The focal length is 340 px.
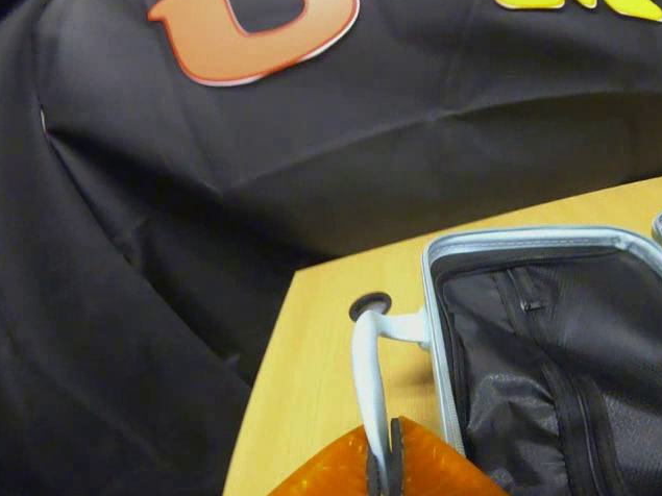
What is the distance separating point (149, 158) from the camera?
432 millimetres

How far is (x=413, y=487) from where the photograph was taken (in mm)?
71

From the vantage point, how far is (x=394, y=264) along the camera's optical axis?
1.408 ft

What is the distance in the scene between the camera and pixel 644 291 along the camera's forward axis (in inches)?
6.11

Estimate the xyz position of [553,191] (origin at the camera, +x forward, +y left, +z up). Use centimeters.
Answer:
(39.2, -31.1, 10.3)

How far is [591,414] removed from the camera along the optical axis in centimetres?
10.8

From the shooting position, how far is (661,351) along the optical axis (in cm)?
11.3

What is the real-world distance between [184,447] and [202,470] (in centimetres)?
5.7

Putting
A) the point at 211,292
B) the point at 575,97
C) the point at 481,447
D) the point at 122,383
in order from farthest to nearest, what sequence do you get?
the point at 211,292, the point at 122,383, the point at 575,97, the point at 481,447

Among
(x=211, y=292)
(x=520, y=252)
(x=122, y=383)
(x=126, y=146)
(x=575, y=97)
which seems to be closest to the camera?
(x=520, y=252)

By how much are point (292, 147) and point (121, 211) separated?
289 millimetres

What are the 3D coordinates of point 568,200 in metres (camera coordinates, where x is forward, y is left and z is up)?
(0.387, -0.338, 0.090)

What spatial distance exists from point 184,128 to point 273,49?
173mm

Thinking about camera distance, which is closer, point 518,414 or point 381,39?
point 518,414

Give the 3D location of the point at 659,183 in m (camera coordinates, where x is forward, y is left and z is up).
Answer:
(0.319, -0.504, 0.142)

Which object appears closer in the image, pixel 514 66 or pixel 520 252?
pixel 520 252

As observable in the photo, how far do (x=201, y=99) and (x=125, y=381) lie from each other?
1.469ft

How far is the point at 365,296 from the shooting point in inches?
15.26

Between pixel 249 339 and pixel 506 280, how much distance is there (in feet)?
1.59

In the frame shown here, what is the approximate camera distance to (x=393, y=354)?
0.27 m

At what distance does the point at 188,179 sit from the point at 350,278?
0.956 ft

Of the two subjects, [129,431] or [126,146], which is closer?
[129,431]

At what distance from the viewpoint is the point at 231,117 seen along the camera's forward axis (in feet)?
1.33
